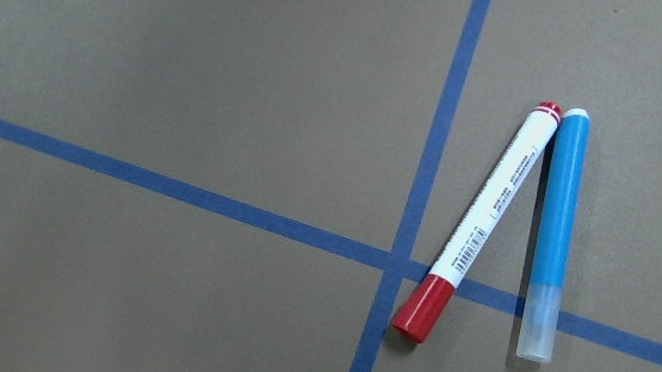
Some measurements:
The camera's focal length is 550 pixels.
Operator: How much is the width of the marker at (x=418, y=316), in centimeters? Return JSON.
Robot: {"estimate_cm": 1.5}
